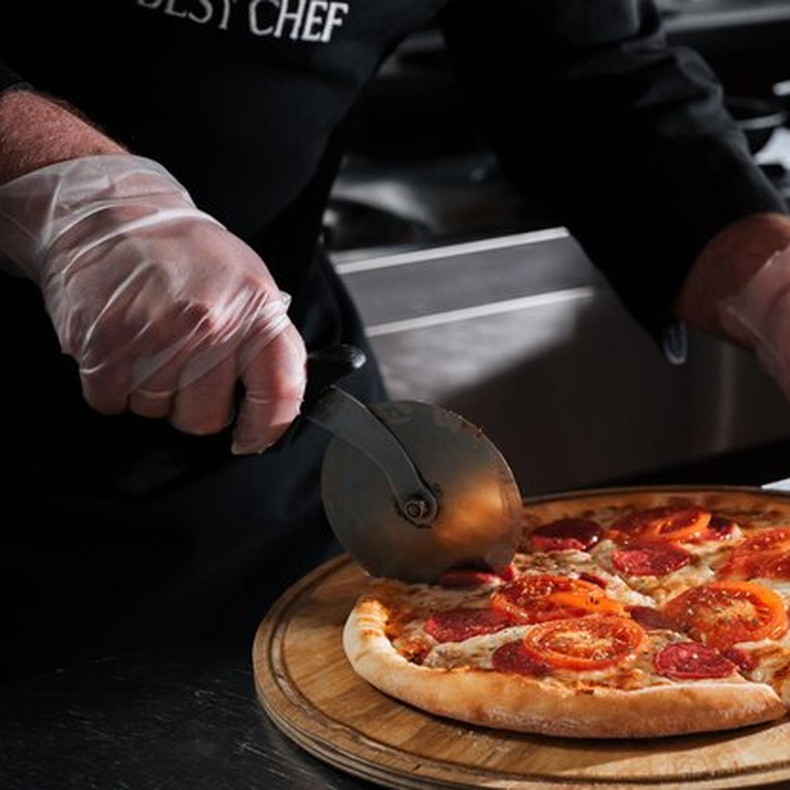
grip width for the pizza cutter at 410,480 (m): 0.09
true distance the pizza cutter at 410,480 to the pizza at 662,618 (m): 0.14
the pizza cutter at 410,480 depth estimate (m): 1.27
